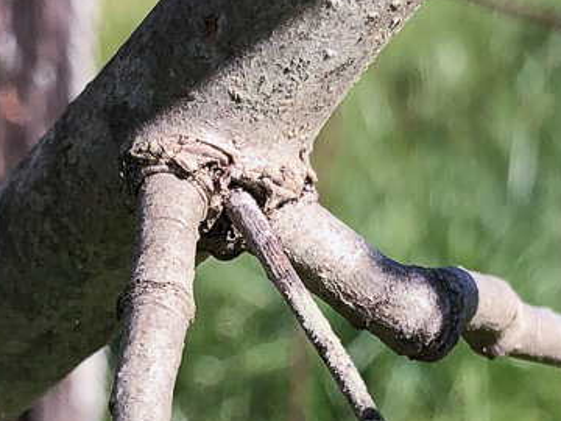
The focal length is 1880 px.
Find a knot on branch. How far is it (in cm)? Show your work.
Pixel: (218, 180)
Edge pixels: (123, 159), (314, 189)
Span in the image = √((314 - 123)² + (189 - 159)²) = 193 px
Physical span ≈ 2.0 cm
Depth = focal length × physical span / span in the image = 1880 × 2.0 / 193 = 19.5 cm
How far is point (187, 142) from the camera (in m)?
0.194
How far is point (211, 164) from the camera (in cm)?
19.4
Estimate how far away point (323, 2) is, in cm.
18.7
